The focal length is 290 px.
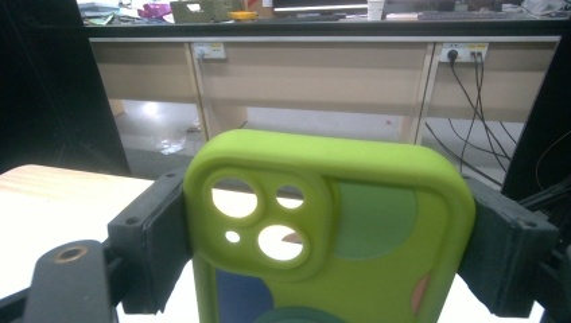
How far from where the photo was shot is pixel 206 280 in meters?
0.092

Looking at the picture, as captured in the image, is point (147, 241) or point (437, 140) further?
point (437, 140)

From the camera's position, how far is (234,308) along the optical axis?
9.4cm

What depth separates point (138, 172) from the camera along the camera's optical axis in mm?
1684

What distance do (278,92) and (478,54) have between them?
3.038 ft

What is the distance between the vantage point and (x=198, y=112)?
173.2 cm

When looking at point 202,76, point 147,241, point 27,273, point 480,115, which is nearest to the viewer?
point 147,241

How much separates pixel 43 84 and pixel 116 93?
0.652 metres

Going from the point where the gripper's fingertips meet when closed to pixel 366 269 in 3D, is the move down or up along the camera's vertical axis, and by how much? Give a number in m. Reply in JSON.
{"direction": "down", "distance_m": 0.022}

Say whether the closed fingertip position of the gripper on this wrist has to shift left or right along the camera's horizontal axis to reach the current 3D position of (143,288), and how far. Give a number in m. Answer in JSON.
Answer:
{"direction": "left", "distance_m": 0.043}

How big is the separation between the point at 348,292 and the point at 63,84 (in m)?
1.543

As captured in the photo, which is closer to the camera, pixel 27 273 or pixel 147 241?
pixel 147 241

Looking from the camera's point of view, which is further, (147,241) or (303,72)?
(303,72)

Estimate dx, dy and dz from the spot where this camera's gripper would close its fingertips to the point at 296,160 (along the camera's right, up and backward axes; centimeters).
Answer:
(-0.6, 0.9, 3.7)

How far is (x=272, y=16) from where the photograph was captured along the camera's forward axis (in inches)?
67.55

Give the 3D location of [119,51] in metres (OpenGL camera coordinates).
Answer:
(-0.953, 0.641, -1.669)

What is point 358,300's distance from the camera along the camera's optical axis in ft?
0.286

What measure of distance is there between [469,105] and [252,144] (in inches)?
61.25

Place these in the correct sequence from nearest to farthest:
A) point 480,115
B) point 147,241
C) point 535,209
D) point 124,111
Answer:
point 147,241 < point 535,209 < point 480,115 < point 124,111

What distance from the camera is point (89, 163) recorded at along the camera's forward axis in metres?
1.407

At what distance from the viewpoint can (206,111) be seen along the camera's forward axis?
173.2 centimetres

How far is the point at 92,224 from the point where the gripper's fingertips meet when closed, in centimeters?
35.1

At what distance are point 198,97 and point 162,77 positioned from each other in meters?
0.243

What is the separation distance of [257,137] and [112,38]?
1389 millimetres

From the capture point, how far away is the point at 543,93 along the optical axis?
3.125 ft

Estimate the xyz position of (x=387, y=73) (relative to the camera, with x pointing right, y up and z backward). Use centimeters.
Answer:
(48.6, 42.6, -138.3)

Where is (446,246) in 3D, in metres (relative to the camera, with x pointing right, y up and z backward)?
(0.043, -0.022, -0.078)
